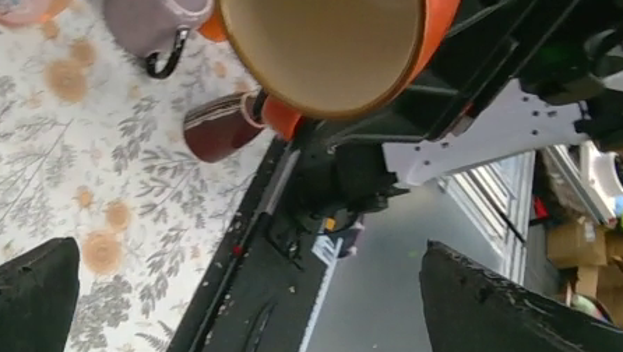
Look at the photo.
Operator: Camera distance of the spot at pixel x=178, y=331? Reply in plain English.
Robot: The spot at pixel x=178, y=331 appears at a camera distance of 588 millimetres.
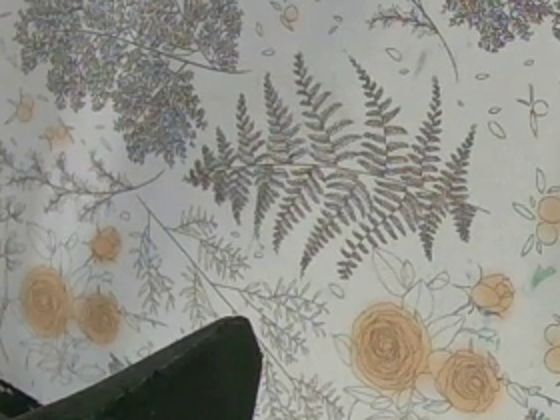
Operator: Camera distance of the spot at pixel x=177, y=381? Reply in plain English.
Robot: The spot at pixel x=177, y=381 appears at a camera distance of 121 millimetres.
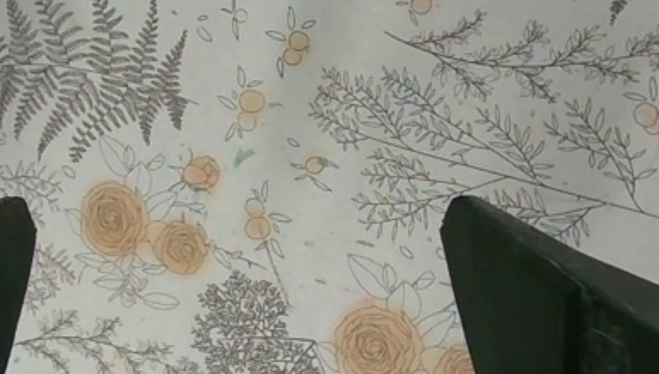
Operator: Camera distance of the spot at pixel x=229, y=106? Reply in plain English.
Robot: The spot at pixel x=229, y=106 appears at a camera distance of 356 millimetres.
